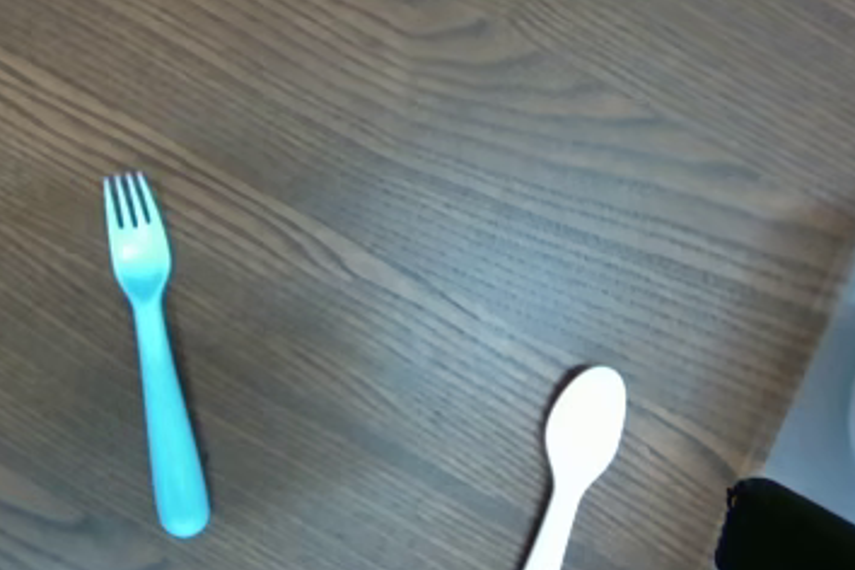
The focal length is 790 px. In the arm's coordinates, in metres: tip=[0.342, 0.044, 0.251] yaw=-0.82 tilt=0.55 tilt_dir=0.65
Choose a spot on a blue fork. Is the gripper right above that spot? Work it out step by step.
Blue fork: pixel (134, 223)
Going straight down, the gripper lands at: (302, 354)
Offset right in the picture ≈ -0.076 m
Offset up in the picture ≈ 0.057 m
Picture right, in the arm's axes = (cos(yaw), sin(yaw)) = (cos(-0.82), sin(-0.82)) = (0.682, -0.731)
Picture up, in the arm's axes = (-sin(yaw), cos(yaw)) = (0.731, 0.682)
Move = offset right × picture right + offset up × picture up = -0.076 × (0.682, -0.731) + 0.057 × (0.731, 0.682) = (-0.010, 0.094) m
Goal = tip + move = (0.342, 0.044) + (-0.010, 0.094) = (0.332, 0.138) m
Length of the move = √((-0.010)² + 0.094²) = 0.095 m
Lined up (within 0.02 m)? 0.095 ≥ 0.02, so no
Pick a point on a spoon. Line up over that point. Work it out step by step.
Spoon: pixel (585, 426)
Going straight down, the gripper lands at: (302, 354)
Offset right in the picture ≈ 0.126 m
Offset up in the picture ≈ -0.030 m
Picture right, in the arm's axes = (cos(yaw), sin(yaw)) = (cos(-0.82), sin(-0.82)) = (0.682, -0.731)
Picture up, in the arm's axes = (-sin(yaw), cos(yaw)) = (0.731, 0.682)
Move = offset right × picture right + offset up × picture up = 0.126 × (0.682, -0.731) + (-0.030) × (0.731, 0.682) = (0.064, -0.113) m
Goal = tip + move = (0.342, 0.044) + (0.064, -0.113) = (0.406, -0.069) m
Length of the move = √(0.064² + (-0.113)²) = 0.130 m
Lined up before moving (within 0.02 m)? 0.130 ≥ 0.02, so no
